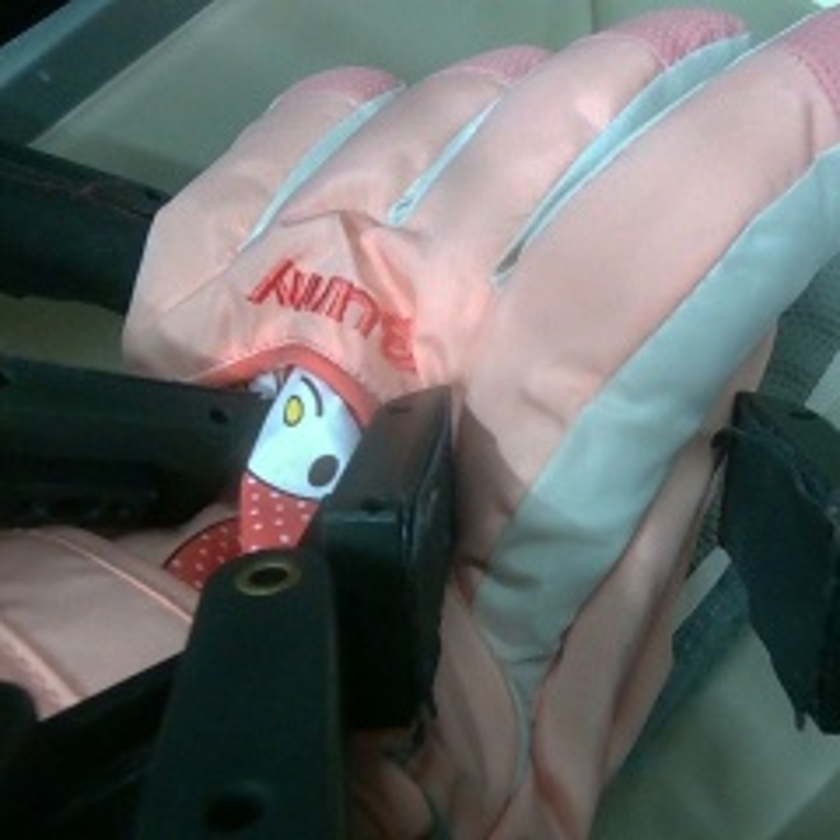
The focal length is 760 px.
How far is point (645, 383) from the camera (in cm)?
8.0
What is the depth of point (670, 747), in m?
0.158
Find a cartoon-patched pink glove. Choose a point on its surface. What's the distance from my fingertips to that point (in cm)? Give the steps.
Where the fingertips would meet: at (576, 463), depth: about 11.2 cm
Cartoon-patched pink glove: at (537, 229), depth: about 8.6 cm
Forward = object depth - fingertip depth = 8.6 - 11.2 = -2.6 cm
Right of the fingertips: about -0.7 cm
Down from the fingertips: about -2.8 cm
Straight-line distance = sqrt(forward^2 + right^2 + down^2) = sqrt((-2.6)^2 + (-0.7)^2 + (-2.8)^2) = 3.9 cm
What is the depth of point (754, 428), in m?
0.091
